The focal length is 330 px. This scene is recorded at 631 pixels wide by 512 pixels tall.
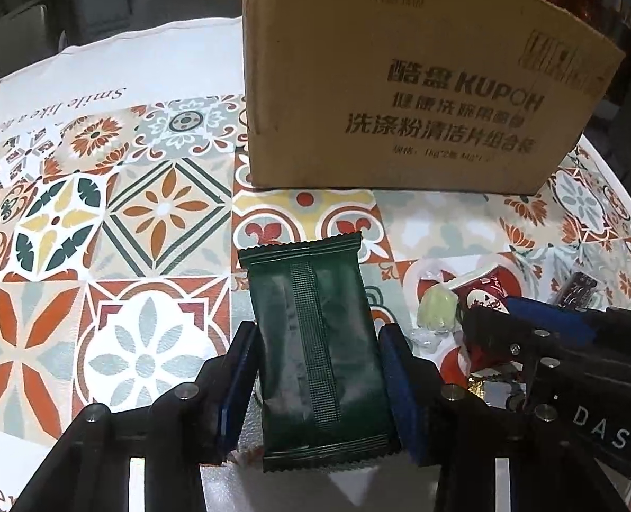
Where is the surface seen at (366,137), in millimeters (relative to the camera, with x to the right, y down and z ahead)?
(28, -65, 169)

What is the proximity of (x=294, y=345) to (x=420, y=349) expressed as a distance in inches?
2.87

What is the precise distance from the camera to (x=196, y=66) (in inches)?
11.95

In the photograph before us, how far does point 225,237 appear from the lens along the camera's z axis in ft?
0.594

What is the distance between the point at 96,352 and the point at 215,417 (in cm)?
10.8

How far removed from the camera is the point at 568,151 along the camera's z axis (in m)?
0.180

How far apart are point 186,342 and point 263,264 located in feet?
0.192

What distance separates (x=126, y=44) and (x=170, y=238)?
1.372 ft

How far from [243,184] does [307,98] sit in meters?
0.079

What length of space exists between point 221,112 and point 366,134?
14.7cm

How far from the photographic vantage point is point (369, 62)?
0.422 feet

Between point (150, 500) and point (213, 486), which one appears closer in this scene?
point (150, 500)

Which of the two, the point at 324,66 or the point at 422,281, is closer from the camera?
the point at 324,66

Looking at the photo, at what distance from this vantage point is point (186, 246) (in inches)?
6.89

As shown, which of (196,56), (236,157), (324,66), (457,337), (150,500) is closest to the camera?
(150,500)

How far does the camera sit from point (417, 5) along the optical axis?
103 millimetres

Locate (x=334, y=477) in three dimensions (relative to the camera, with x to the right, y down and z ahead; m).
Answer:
(0.008, 0.097, 0.118)

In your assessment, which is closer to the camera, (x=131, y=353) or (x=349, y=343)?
(x=349, y=343)

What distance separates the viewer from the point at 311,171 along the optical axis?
190mm

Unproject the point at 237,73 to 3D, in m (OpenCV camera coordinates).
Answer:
(-0.082, -0.189, 0.294)

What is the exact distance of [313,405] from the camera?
0.104 m

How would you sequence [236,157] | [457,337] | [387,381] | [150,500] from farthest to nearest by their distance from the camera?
[236,157], [457,337], [387,381], [150,500]

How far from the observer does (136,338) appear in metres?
0.143
